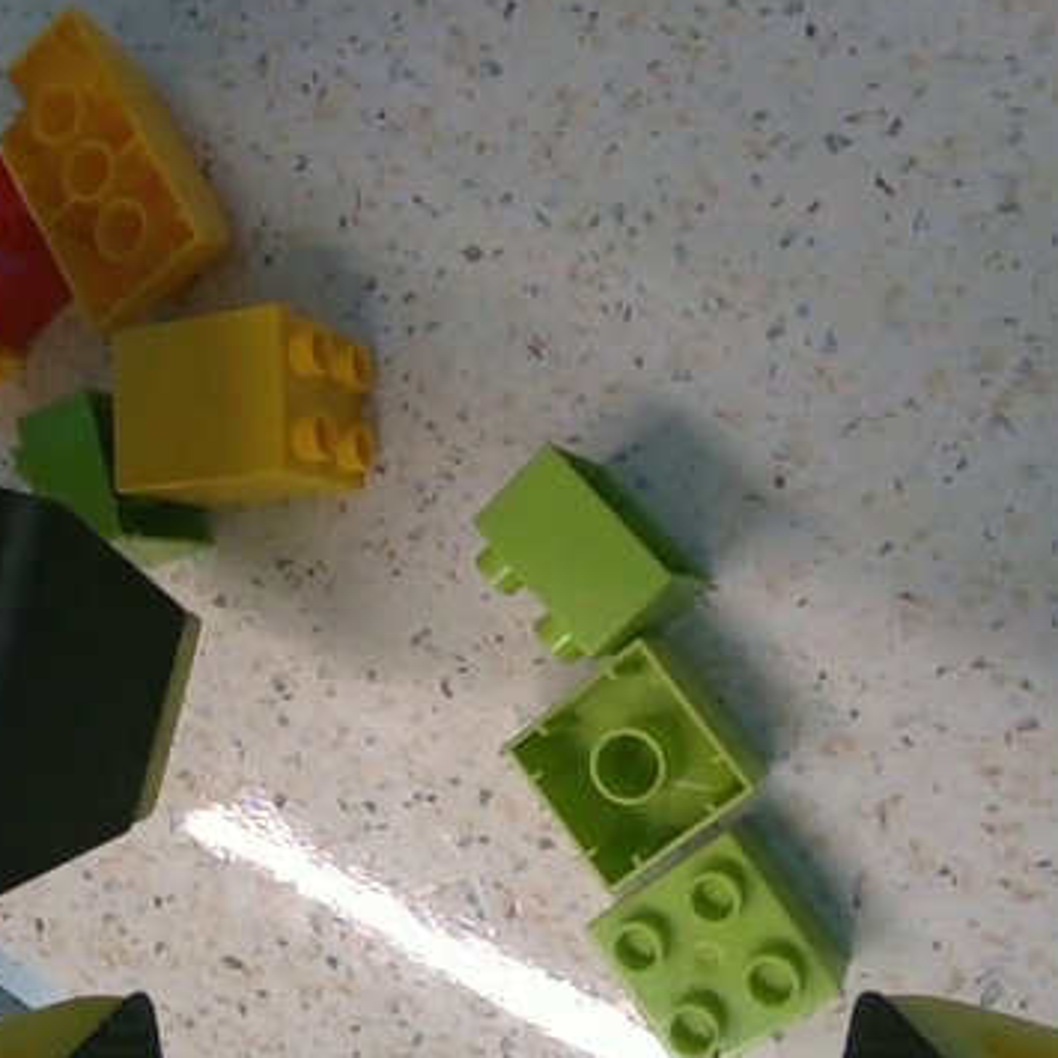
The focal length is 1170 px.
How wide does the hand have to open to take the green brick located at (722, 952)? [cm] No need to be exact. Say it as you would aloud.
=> three centimetres
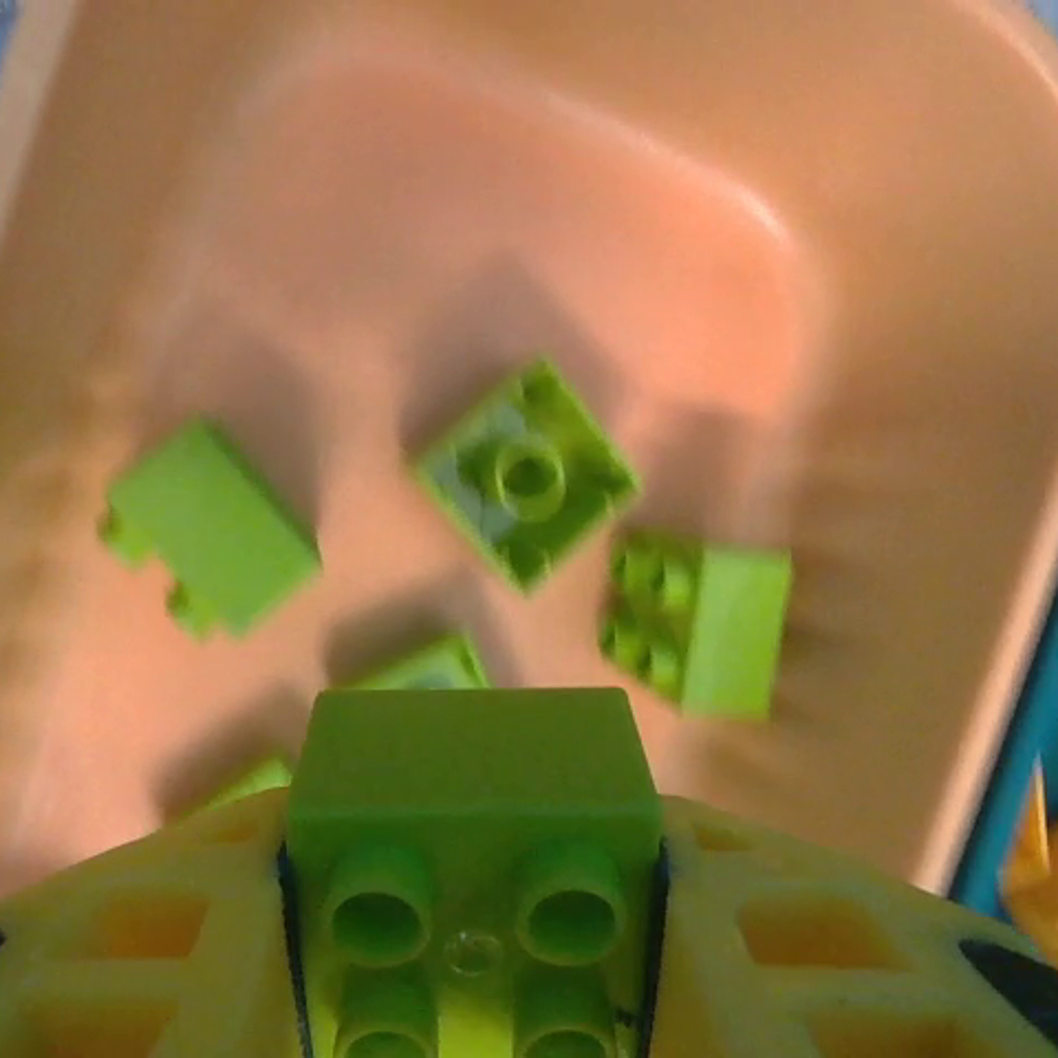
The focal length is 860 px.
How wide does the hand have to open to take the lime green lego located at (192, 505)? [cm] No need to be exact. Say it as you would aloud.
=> two centimetres
